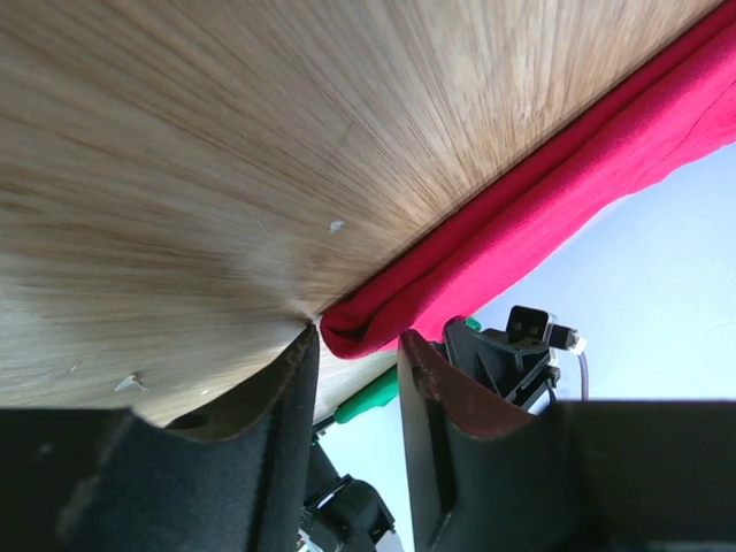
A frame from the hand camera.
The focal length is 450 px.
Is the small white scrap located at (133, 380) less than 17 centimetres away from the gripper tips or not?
Yes
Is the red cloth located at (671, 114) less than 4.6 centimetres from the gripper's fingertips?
No
